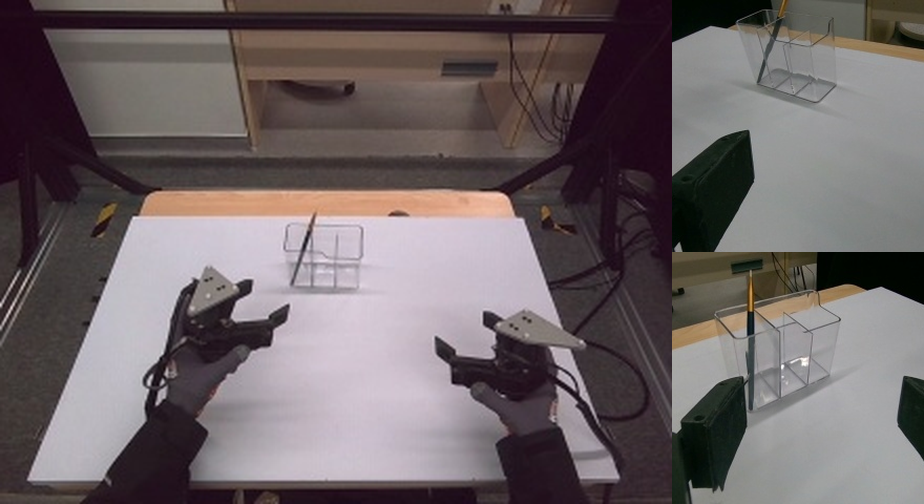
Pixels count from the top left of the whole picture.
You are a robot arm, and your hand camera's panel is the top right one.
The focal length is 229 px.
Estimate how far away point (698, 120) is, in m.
0.32
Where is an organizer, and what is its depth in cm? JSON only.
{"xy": [804, 58], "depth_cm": 28.2}
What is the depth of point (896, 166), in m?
0.24
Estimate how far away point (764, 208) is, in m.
0.21
